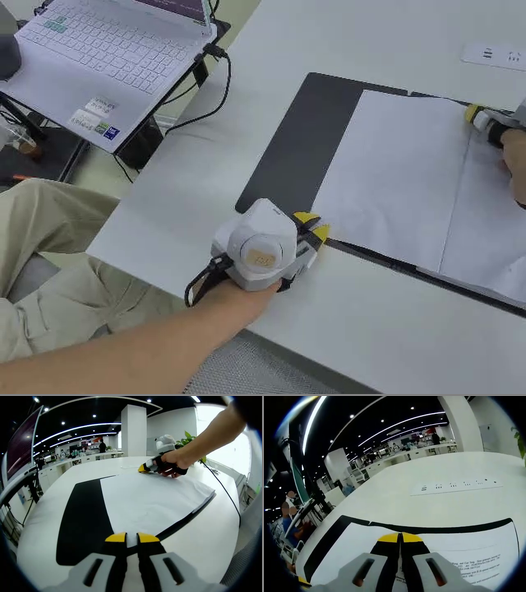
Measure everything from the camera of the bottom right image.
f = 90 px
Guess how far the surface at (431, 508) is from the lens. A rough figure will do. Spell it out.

One hundred sixty-one millimetres.

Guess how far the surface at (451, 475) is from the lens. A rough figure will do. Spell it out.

Two hundred forty-three millimetres.

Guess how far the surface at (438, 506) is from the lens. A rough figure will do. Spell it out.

One hundred fifty-five millimetres.

